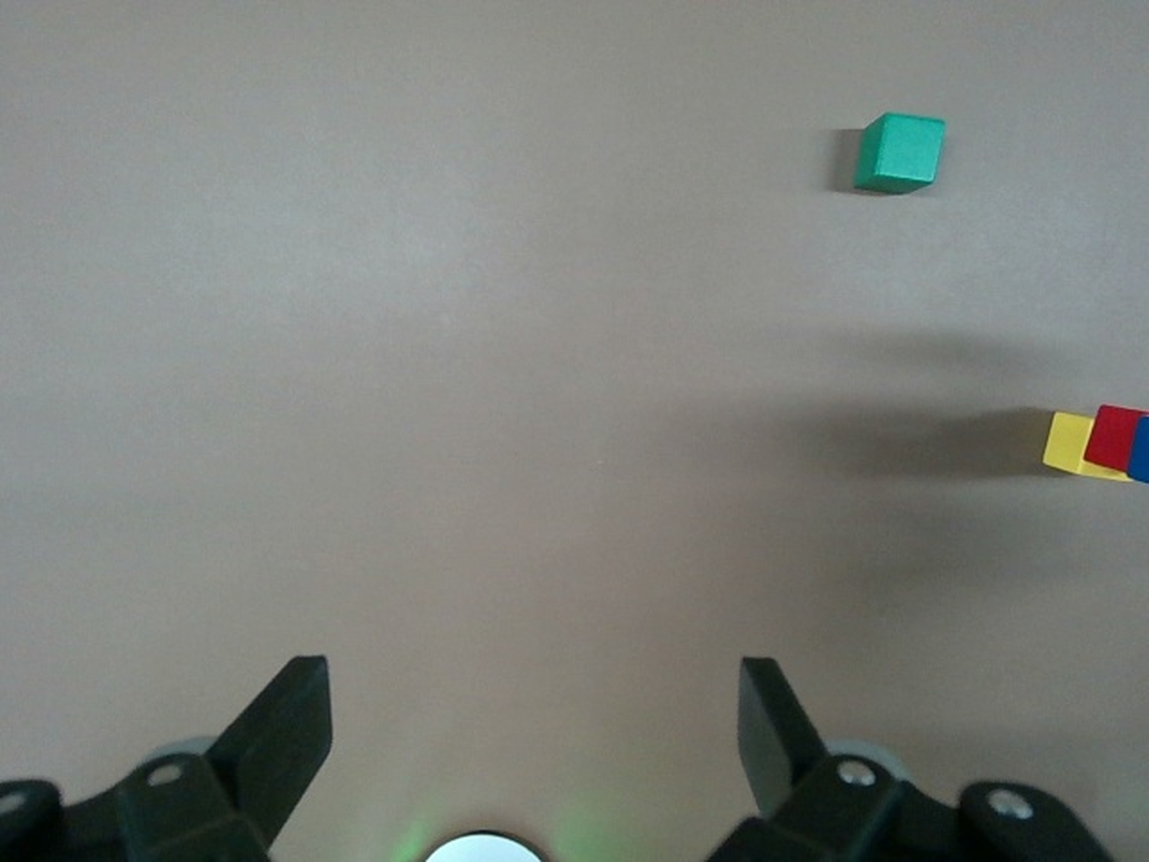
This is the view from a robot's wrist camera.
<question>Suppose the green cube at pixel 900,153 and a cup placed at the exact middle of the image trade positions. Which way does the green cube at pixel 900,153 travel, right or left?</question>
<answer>Left.</answer>
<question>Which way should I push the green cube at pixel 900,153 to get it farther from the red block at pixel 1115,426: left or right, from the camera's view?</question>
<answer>Left.</answer>
